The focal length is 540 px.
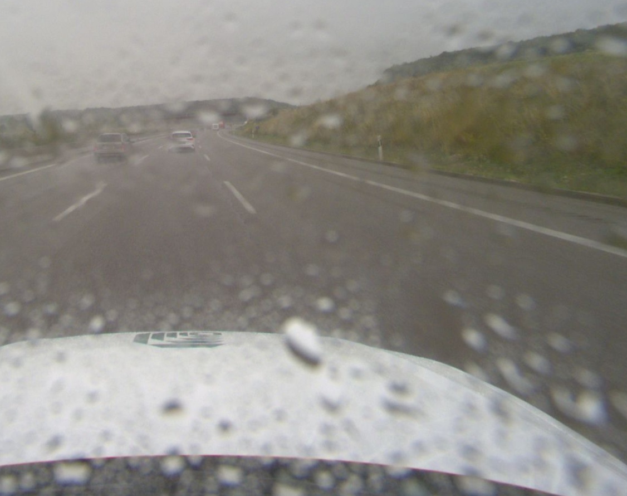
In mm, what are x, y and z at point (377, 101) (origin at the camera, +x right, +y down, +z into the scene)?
(4893, -11479, 44400)

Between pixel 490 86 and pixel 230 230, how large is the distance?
24.1 metres

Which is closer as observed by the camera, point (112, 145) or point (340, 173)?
point (340, 173)

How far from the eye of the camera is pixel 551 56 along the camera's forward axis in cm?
2944

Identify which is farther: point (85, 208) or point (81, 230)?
point (85, 208)

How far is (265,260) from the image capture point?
6442 mm

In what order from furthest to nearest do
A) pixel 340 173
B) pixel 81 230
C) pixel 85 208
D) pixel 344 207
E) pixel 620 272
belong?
pixel 340 173, pixel 344 207, pixel 85 208, pixel 81 230, pixel 620 272

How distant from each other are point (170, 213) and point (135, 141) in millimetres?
14418

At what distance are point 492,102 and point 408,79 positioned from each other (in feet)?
62.5

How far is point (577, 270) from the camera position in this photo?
6639mm

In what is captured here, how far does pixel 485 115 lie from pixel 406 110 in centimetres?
1005

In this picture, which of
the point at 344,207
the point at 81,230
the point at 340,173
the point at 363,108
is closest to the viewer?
the point at 81,230

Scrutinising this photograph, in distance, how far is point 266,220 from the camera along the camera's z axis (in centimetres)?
917

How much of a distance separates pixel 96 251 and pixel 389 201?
6.75 m

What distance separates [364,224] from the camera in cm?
910

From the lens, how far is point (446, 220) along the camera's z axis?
961 cm

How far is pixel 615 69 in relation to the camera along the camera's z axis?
71.1 feet

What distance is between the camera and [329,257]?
6768mm

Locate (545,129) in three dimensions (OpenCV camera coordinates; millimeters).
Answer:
(7373, -4007, 20083)

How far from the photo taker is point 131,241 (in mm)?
7241

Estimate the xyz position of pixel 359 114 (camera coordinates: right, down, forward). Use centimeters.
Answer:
(346, -1033, 4400)

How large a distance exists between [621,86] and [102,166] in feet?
62.3
